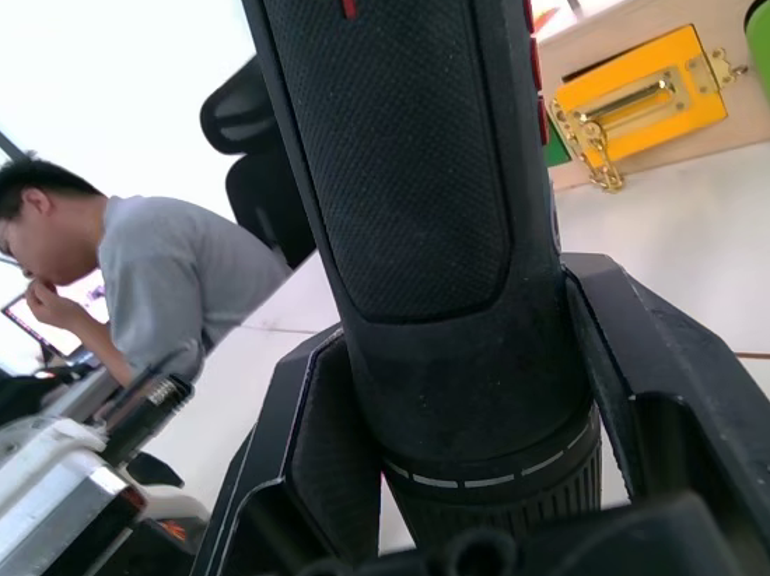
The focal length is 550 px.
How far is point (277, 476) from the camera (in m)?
0.061
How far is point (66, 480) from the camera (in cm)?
11.5
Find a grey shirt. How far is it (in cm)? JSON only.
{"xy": [185, 273], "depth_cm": 93.9}
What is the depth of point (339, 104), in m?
0.061
